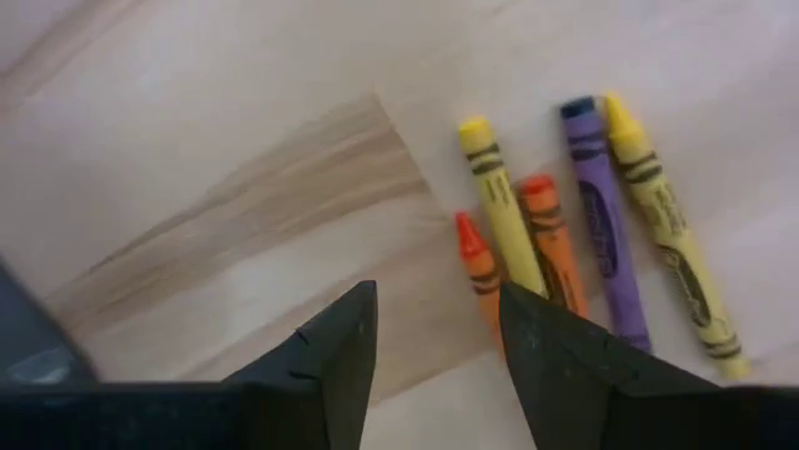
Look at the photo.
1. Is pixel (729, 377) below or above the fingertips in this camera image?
below
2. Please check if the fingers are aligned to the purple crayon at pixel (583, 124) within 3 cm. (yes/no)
no
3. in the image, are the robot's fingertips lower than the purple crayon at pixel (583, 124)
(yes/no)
yes
